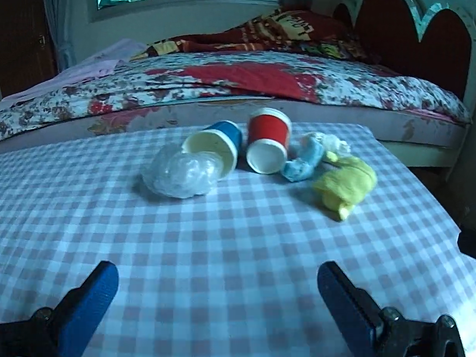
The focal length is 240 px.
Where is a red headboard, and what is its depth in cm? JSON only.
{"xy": [377, 27], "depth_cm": 90.9}
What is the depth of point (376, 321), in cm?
6.2
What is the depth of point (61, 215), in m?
0.267
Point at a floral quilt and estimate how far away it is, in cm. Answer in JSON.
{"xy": [176, 78], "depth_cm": 48.5}
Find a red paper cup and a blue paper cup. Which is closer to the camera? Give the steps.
Red paper cup: at (269, 125), depth ≈ 30.4 cm
Blue paper cup: at (221, 137), depth ≈ 27.5 cm
Compare the depths: 27.5 < 30.4
Closer to the camera: blue paper cup
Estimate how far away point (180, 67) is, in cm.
58.7
